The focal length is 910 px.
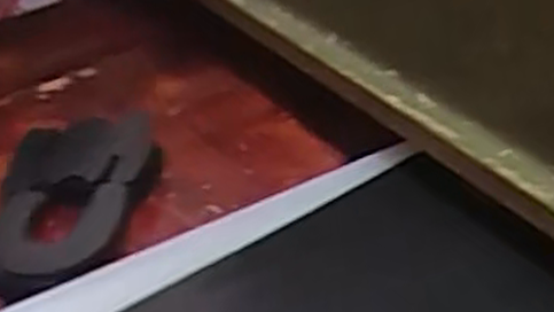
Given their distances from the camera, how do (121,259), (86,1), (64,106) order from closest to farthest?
(121,259) < (64,106) < (86,1)

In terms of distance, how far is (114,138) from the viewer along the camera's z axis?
77.0 cm

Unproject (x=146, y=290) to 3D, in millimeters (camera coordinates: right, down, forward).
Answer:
(-86, 89, 615)

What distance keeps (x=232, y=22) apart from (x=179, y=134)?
11.1 centimetres

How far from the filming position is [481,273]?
2.001ft

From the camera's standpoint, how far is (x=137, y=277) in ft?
2.030

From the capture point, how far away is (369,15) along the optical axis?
716 millimetres

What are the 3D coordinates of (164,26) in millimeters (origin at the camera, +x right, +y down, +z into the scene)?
(-115, -132, 944)

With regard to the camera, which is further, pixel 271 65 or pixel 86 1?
pixel 86 1

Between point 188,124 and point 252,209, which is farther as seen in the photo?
point 188,124

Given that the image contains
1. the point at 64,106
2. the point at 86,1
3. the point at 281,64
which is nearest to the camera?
the point at 281,64

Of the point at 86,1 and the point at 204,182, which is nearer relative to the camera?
the point at 204,182

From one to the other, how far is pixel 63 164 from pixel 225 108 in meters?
0.175

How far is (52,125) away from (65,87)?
0.091 meters

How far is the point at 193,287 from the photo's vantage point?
604 millimetres

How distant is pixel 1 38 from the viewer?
3.521 ft

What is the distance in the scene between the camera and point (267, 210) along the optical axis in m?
0.661

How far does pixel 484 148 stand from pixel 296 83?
24.7 cm

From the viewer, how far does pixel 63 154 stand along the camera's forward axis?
769 mm

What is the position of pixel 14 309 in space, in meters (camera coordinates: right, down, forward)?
(-0.170, 0.099, 0.611)

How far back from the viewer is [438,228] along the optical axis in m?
0.650

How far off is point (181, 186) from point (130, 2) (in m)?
0.323

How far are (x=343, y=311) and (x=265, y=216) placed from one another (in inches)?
3.95
